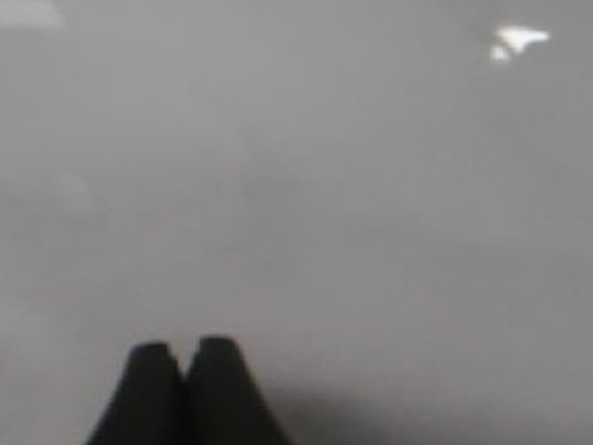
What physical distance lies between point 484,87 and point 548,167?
0.051ft

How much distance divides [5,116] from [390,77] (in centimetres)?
7.4

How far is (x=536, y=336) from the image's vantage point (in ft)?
0.556

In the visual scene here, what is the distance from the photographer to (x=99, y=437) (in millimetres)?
91

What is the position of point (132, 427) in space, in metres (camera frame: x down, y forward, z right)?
(0.019, 0.092, -0.015)

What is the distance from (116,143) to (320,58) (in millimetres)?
41

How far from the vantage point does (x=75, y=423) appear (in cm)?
20.1

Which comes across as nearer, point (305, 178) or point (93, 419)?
point (305, 178)

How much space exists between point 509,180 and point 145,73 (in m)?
0.064

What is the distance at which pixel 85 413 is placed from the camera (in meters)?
0.199

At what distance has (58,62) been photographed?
180 mm

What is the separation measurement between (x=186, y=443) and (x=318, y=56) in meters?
0.089

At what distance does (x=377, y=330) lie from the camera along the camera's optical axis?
177mm

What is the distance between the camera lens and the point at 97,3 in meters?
0.174

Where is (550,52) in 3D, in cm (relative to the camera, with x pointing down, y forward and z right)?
(-2.6, 15.6, 3.8)

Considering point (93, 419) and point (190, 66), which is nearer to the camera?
point (190, 66)

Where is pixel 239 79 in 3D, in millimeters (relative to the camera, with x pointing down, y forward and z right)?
(-24, 171, -10)

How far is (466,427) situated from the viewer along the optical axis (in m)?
0.177

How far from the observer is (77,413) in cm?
20.0
